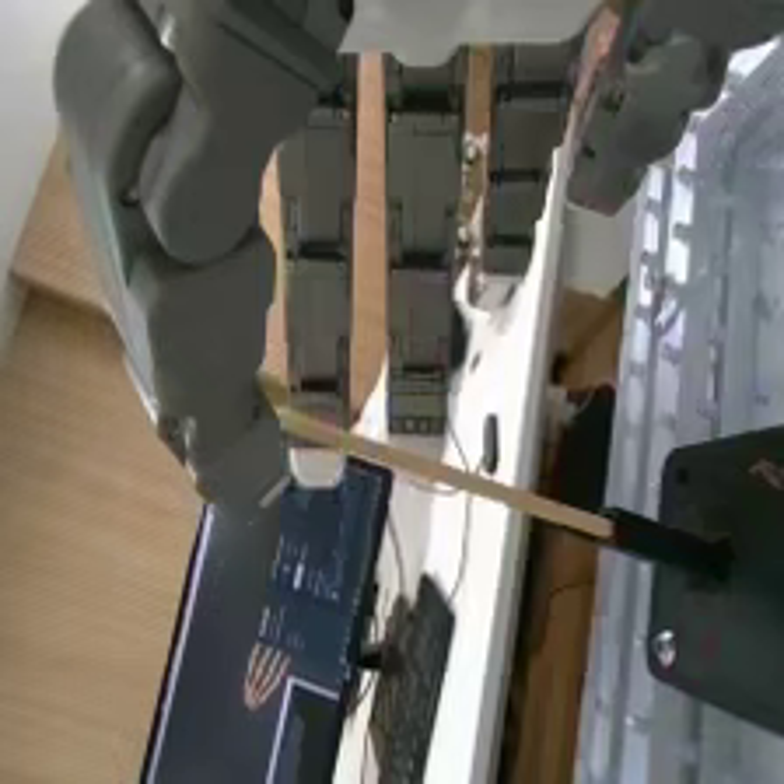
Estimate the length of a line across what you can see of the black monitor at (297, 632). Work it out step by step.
Real span ≈ 31.5 cm
Opposite edges: (184, 606), (358, 647)
Span in pixels = sqrt((358 - 184)^2 + (647 - 606)^2) = 179 px
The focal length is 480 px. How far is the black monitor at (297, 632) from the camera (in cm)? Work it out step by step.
Depth = focal length * real span / span in pixels = 480 * 31.5 / 179 = 84.5 cm
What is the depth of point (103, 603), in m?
2.340
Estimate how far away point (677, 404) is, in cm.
23.8
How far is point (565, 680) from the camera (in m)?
1.586
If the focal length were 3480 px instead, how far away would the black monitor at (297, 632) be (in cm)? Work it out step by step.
Depth = focal length * real span / span in pixels = 3480 * 31.5 / 179 = 612.4 cm
